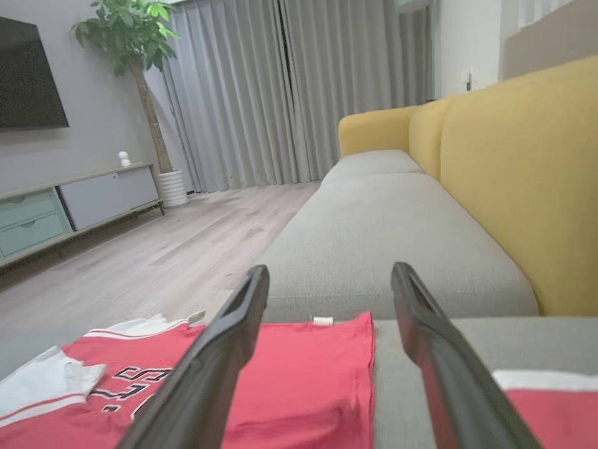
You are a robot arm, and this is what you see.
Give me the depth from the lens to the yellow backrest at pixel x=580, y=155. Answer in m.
0.398 m
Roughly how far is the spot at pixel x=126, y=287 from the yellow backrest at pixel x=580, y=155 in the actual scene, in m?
1.753 m
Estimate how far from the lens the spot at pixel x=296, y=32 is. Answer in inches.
131.4 in
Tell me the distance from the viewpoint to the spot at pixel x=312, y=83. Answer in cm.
345.2 cm
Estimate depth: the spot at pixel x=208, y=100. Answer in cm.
377.8 cm
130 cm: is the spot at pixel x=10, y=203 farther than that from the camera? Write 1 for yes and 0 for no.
1
